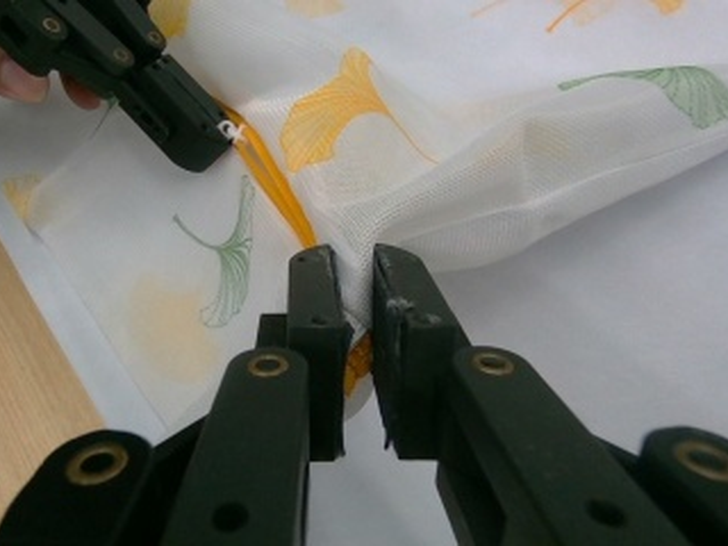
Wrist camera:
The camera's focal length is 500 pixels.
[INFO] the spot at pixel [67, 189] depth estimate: 22.5 cm
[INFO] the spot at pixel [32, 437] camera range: 19.3 cm
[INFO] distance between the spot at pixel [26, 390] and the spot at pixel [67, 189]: 9.4 cm
